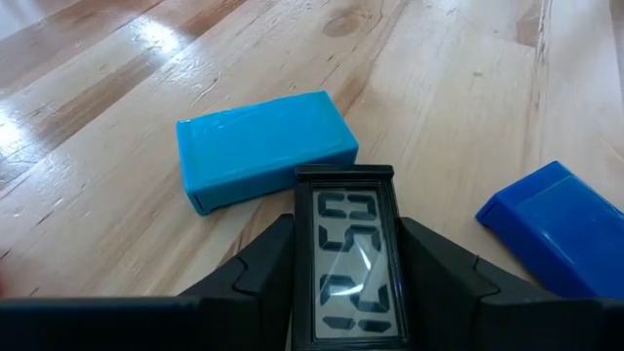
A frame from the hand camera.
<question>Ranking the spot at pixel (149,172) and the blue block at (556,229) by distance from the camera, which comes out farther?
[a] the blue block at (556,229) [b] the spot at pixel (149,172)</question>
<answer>[b]</answer>
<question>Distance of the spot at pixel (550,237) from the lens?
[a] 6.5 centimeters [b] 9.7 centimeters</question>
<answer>[b]</answer>
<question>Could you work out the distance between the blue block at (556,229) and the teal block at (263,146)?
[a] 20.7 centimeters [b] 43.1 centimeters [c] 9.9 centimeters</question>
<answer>[c]</answer>
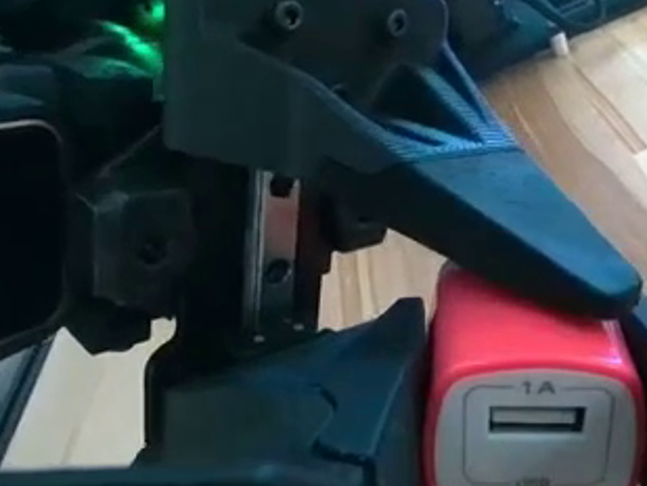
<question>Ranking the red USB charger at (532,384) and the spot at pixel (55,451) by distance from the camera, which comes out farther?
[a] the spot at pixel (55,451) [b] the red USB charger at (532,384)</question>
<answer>[a]</answer>
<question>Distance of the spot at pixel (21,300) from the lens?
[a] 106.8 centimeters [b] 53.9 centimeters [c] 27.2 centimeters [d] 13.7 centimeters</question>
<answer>[d]</answer>
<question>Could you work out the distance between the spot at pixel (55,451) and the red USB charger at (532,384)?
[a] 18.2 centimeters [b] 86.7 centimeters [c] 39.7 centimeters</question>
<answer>[c]</answer>
